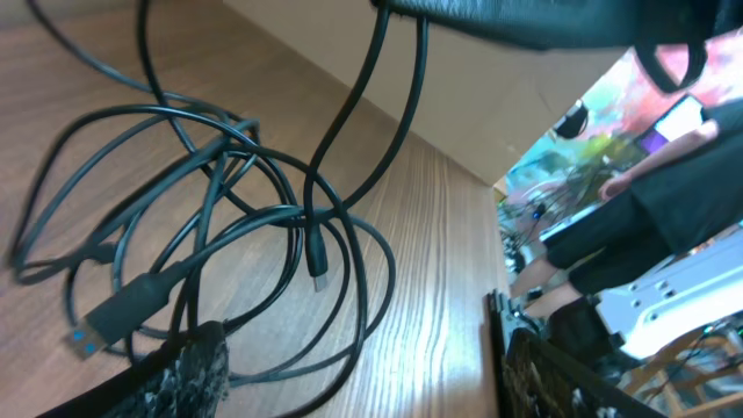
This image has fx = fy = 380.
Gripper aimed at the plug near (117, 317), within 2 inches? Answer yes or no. No
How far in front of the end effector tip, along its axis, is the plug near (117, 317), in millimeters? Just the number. 13
